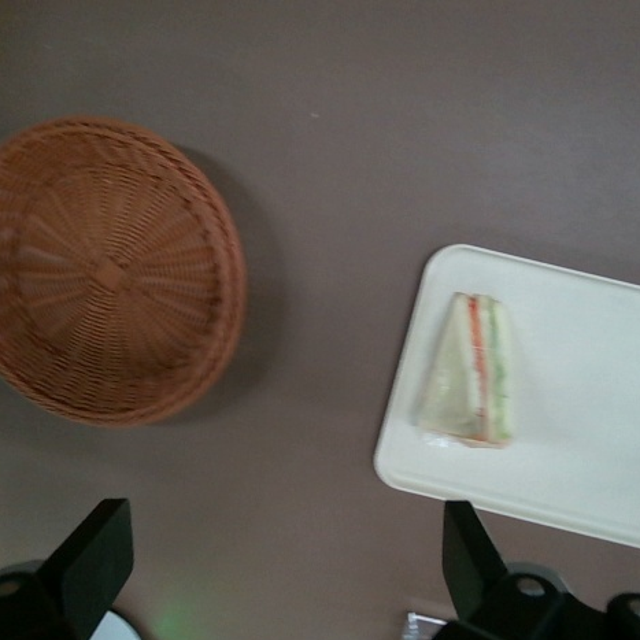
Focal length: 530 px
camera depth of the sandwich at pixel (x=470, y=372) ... 53cm
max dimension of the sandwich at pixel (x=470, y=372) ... 15cm
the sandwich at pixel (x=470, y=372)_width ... 8cm
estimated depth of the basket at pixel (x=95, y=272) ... 55cm
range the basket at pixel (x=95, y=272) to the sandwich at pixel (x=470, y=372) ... 40cm
